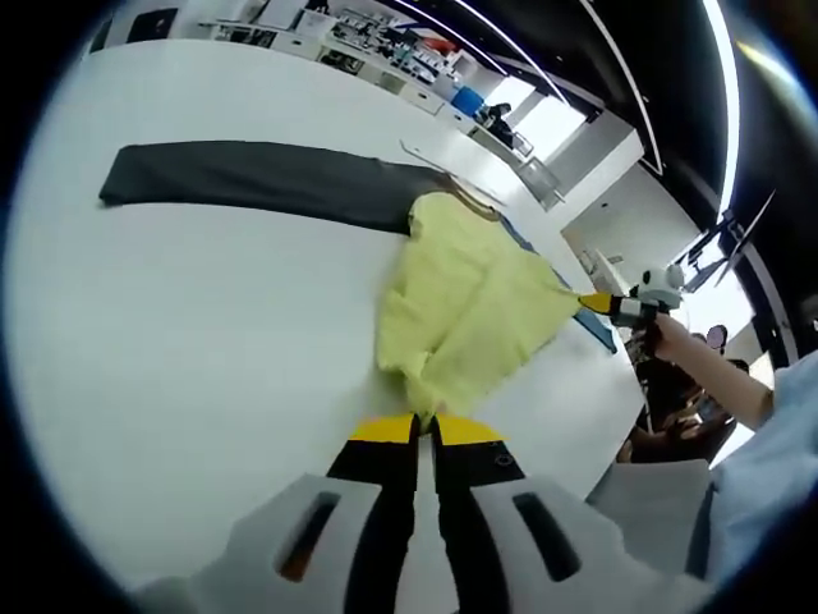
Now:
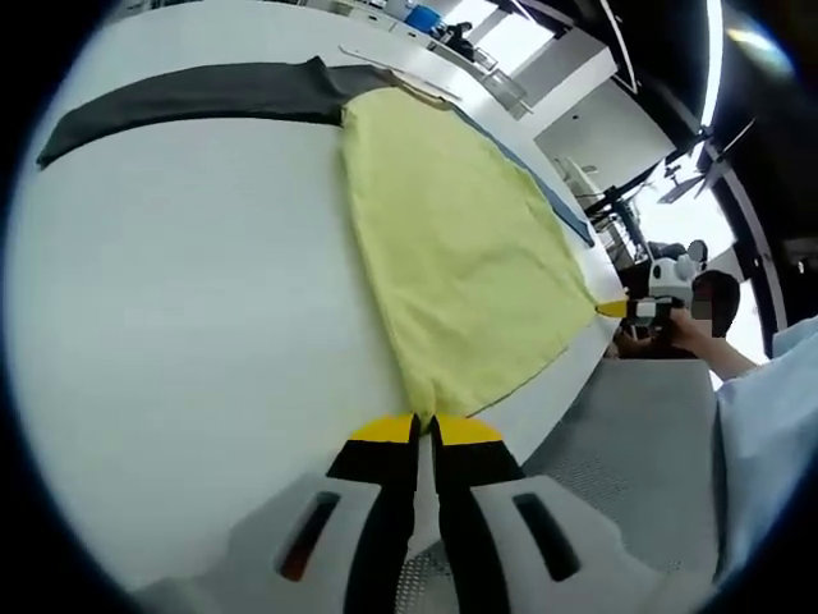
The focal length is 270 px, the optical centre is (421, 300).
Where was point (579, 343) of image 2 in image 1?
[592, 449]
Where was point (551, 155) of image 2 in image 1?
[579, 248]
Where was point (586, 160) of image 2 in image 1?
[612, 250]
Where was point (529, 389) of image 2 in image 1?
hidden
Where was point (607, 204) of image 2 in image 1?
hidden
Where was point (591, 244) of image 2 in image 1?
[613, 351]
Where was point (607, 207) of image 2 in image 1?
hidden
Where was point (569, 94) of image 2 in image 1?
[599, 181]
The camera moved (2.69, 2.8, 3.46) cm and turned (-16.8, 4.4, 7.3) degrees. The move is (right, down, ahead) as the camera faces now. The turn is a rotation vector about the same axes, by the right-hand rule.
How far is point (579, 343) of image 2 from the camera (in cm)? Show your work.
In image 1: (592, 449)
Lens distortion: too large to triangulate
Depth ≈ 26.7 cm
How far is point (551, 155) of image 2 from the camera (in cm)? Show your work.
In image 1: (579, 248)
Lens distortion: too large to triangulate
Depth ≈ 399.8 cm
